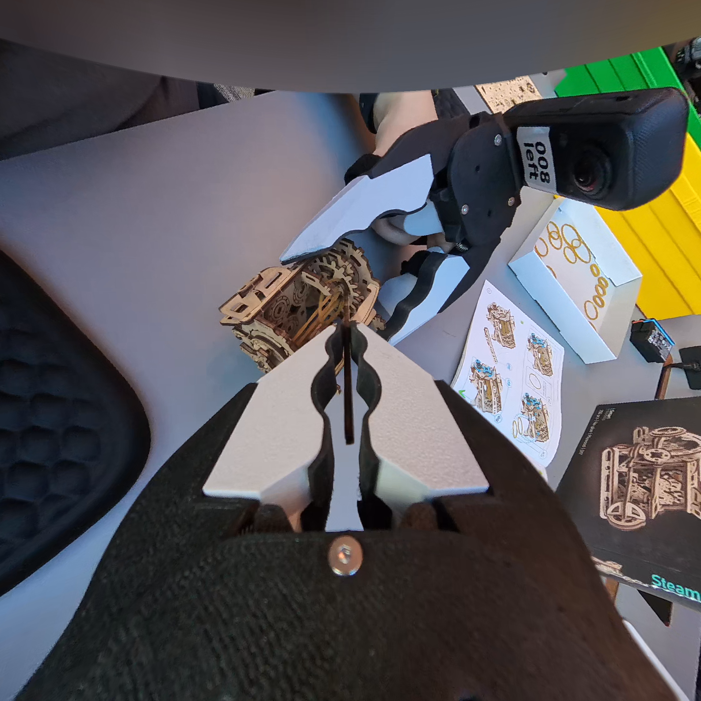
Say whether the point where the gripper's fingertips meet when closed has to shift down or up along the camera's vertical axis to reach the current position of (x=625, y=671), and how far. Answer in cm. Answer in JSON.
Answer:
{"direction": "down", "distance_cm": 5.8}

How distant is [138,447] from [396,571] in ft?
0.551

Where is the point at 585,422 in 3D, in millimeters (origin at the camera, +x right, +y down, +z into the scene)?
(279, 86, 350)

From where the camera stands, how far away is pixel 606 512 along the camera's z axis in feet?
0.826

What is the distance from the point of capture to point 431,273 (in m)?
0.204

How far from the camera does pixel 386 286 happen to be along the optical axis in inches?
9.64

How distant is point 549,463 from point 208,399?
32.7 centimetres

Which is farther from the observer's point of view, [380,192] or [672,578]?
[672,578]

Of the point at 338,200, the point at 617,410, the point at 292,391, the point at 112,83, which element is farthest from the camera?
the point at 617,410

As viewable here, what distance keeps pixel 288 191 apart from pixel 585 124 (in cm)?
20.2

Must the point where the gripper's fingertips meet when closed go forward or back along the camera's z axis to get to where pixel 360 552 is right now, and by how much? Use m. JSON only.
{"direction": "back", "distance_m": 0.102}

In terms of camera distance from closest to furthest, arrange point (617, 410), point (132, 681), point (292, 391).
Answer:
point (132, 681) → point (292, 391) → point (617, 410)

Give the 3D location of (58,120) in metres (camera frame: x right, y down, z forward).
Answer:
(-0.182, -0.143, 0.183)

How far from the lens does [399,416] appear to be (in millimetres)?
83

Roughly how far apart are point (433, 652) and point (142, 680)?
0.038 metres

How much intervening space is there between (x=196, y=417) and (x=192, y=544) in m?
0.147

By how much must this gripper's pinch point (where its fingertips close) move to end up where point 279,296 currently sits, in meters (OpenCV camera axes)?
(-0.038, -0.017, 0.012)

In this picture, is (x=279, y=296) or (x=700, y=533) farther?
(x=700, y=533)

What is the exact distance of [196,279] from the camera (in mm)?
205

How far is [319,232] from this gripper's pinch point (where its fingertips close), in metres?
0.054

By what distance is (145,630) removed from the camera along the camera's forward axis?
1.66 inches

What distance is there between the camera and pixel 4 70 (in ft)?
0.510

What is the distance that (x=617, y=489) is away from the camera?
0.262 metres

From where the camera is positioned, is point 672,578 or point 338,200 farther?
point 672,578

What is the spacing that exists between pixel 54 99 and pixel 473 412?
285 millimetres

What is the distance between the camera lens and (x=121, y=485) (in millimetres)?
154

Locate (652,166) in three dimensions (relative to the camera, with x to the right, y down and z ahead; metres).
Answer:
(0.127, -0.077, 0.124)
